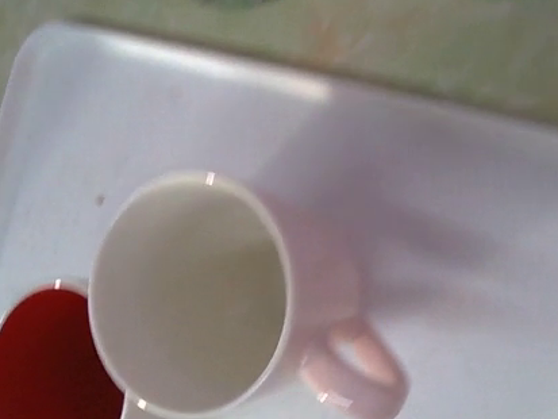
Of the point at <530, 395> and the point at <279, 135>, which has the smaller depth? The point at <530, 395>.
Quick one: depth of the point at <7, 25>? 39.7 cm.
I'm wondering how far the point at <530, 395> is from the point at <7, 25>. 40.8 cm.
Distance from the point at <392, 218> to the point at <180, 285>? 10.2 cm.
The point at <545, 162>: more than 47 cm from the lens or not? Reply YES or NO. NO.
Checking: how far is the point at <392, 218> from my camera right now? 24.6 cm.
